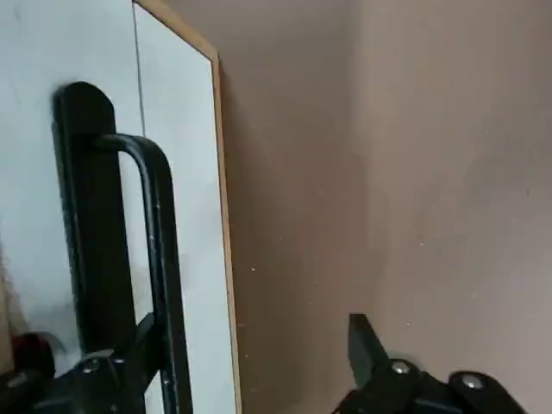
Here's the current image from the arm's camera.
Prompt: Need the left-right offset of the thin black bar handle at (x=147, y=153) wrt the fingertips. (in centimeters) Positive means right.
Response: -3.8

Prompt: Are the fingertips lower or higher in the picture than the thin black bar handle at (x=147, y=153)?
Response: lower

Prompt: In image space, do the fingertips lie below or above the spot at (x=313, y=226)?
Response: below

